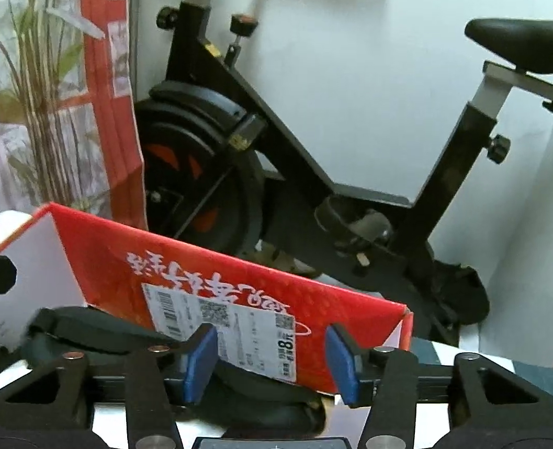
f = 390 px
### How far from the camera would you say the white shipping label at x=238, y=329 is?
~28.7 cm.

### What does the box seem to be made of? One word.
Cardboard

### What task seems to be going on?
The gripper seems to be handling a labelled box or the dark item in it.

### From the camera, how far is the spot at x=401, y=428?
~5.9 cm.

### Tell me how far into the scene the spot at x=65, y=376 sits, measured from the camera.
~7.2 cm.

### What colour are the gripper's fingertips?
The gripper's fingertips are blue.

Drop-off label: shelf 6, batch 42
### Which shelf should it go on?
It should go on shelf 6.

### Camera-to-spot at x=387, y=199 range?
~77.8 cm.

